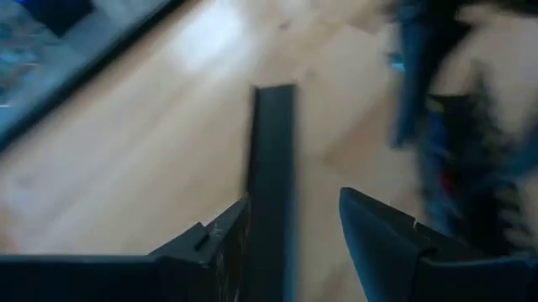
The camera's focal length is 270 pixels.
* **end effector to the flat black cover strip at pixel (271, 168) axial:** 156 mm.
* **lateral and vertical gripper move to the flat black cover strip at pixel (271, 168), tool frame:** 11 mm to the left and 52 mm down.
